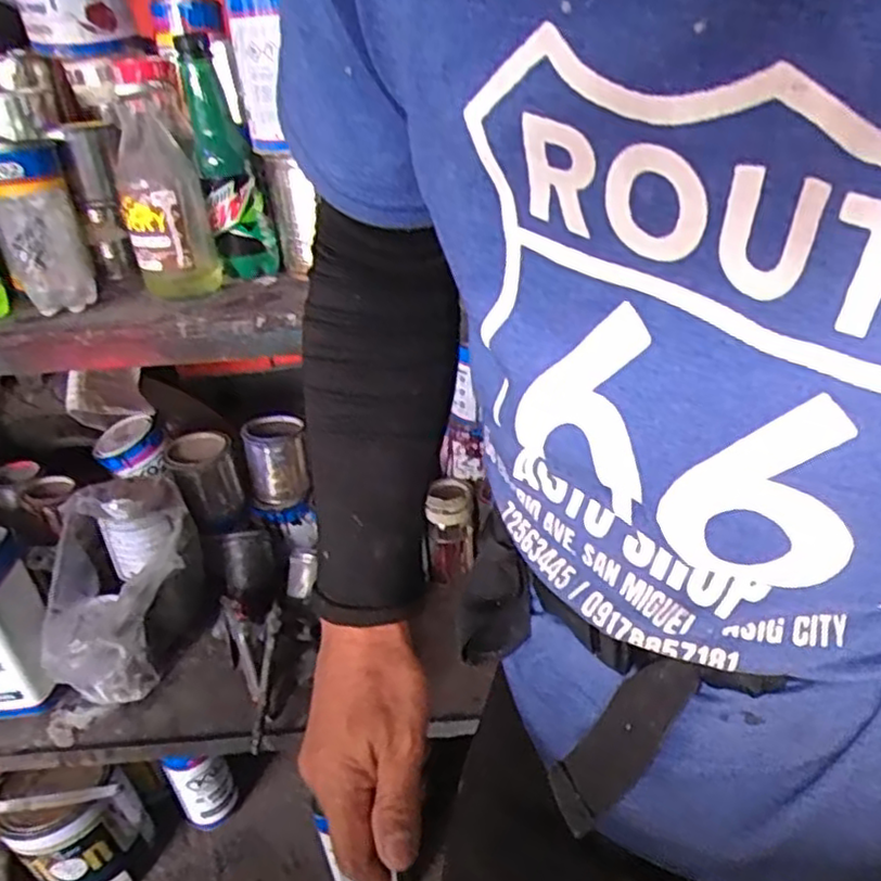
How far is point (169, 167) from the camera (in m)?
0.608
